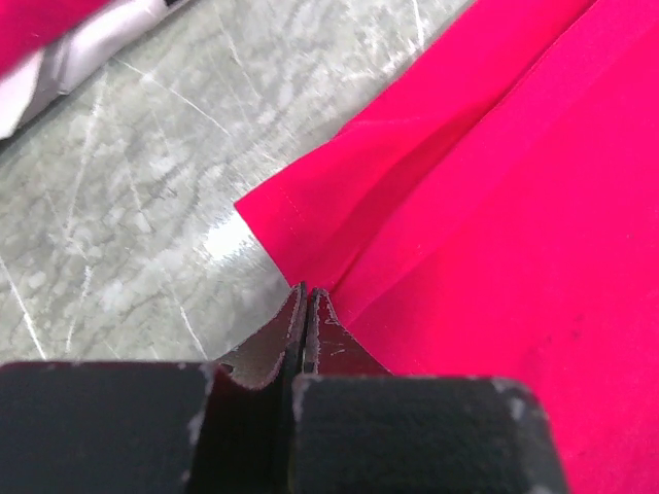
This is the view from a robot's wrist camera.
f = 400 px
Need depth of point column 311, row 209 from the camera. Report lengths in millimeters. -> about 199 millimeters
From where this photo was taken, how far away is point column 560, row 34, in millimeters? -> about 199 millimeters
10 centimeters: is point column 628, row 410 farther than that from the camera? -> yes
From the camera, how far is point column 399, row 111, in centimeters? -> about 20 centimeters
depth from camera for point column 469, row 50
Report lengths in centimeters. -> about 20 centimeters
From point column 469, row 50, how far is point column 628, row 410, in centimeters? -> about 21 centimeters
